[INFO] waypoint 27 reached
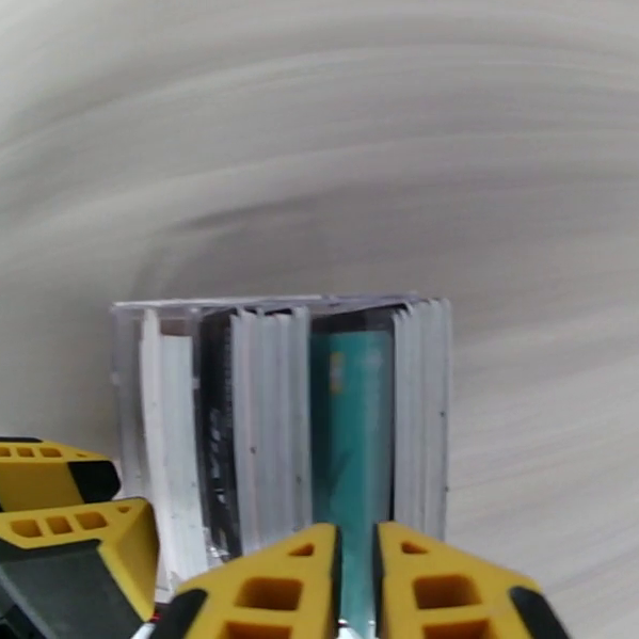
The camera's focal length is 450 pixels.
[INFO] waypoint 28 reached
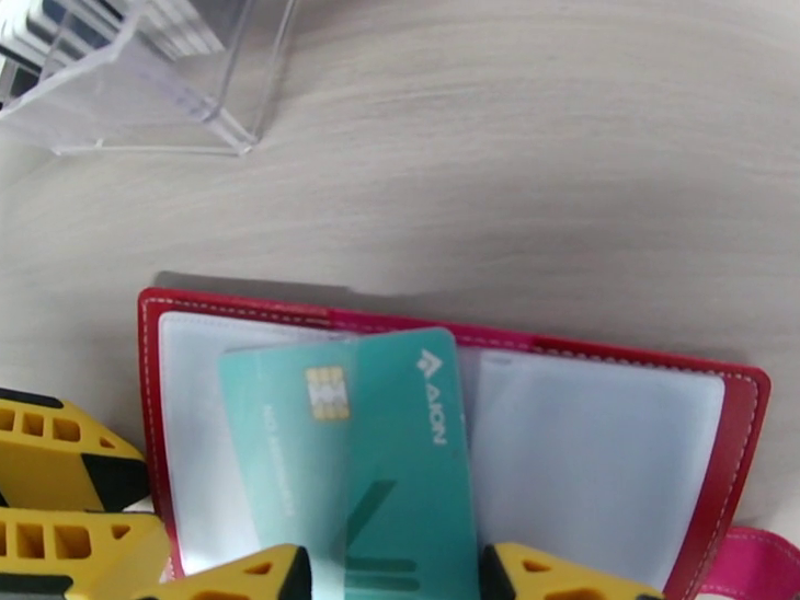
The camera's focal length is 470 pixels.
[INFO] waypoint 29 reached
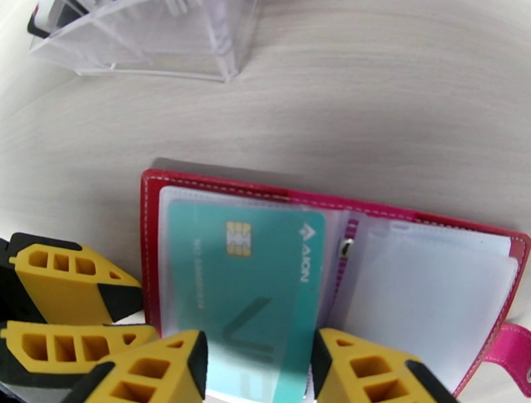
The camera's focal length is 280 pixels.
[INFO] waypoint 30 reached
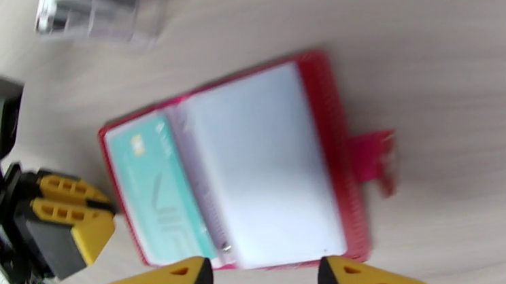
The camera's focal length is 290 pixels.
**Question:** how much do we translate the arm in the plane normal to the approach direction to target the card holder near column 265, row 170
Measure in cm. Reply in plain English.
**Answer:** The in-plane displacement between the gripper axis and the card holder near column 265, row 170 amounts to 0.4 centimetres left and 0.8 centimetres up.

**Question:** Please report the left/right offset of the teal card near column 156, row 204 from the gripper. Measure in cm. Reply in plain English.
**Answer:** The TCP must translate sideways to align with the teal card near column 156, row 204, by 6.9 centimetres left.

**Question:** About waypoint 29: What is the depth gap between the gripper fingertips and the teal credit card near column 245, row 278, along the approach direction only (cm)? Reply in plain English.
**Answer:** Only counting the approach direction, the teal credit card near column 245, row 278 is forward of the fingertip plane by 0.9 centimetres.

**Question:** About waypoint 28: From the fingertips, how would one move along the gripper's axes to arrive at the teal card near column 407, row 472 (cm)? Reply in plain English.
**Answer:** The end effector reaches the teal card near column 407, row 472 with its fingertips after moving 0.1 centimetres left, 2.2 centimetres up and 0.8 centimetres forward.

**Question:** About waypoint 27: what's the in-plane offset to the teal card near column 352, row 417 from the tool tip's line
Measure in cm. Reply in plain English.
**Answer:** Pointing the fingers straight at the teal card near column 352, row 417 calls for a shift of 0.5 centimetres left and 1.6 centimetres up.

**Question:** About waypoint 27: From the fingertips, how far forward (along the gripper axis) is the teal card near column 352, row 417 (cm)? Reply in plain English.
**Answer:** The fingertips would come level with the teal card near column 352, row 417 after a forward move of 2.6 centimetres.

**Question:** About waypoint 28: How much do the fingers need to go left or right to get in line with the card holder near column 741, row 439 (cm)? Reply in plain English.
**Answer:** The lateral offset of the card holder near column 741, row 439 from the gripper fingertips is 7.5 centimetres right.

